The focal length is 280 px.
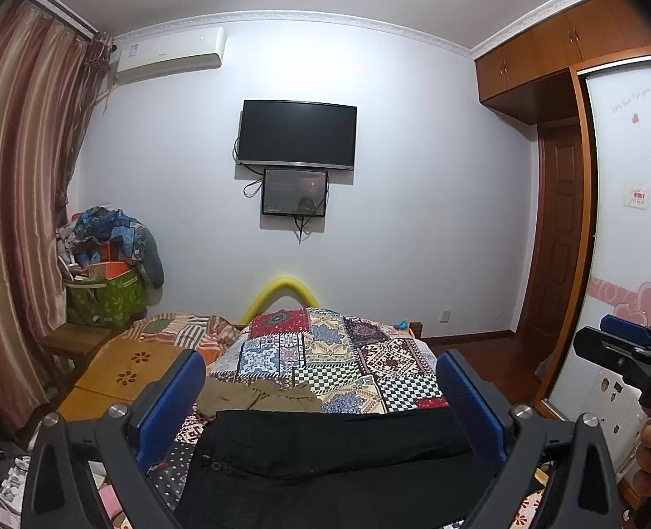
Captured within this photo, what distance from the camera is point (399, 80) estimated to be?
163.9 cm

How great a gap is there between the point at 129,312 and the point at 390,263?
5.815 feet

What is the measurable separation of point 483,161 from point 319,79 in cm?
137.9

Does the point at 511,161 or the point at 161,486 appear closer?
the point at 161,486

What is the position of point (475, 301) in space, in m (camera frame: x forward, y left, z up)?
(2.088, -1.267, -0.301)

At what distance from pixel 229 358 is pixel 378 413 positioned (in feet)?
1.807

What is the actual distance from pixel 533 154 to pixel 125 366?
124.13 inches

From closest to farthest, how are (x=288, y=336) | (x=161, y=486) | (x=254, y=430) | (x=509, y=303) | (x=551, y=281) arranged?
1. (x=161, y=486)
2. (x=254, y=430)
3. (x=288, y=336)
4. (x=551, y=281)
5. (x=509, y=303)

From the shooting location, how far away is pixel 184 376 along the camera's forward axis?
0.098 m

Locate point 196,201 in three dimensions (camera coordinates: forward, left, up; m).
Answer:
(1.649, 0.836, 0.416)

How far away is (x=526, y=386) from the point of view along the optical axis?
4.663 ft

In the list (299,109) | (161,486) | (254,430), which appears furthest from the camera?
(299,109)

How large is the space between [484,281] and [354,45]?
2114mm

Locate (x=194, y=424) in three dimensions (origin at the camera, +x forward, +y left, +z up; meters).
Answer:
(0.531, 0.312, -0.382)

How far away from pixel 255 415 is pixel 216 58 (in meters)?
2.006

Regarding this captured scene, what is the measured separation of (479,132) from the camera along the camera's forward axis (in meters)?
1.793

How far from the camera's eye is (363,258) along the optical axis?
1.878 metres

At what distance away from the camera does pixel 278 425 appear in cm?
51.4

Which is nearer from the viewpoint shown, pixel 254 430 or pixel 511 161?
pixel 254 430

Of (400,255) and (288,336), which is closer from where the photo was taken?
(288,336)

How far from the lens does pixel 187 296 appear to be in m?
1.763

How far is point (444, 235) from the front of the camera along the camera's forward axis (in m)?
1.922

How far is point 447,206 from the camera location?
187.7cm
